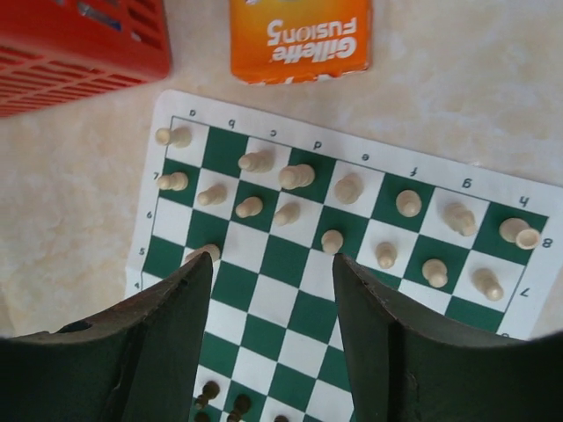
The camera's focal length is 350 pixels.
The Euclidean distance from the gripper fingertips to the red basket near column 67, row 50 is 6.3 inches.
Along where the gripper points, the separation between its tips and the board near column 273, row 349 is 0.9 inches.
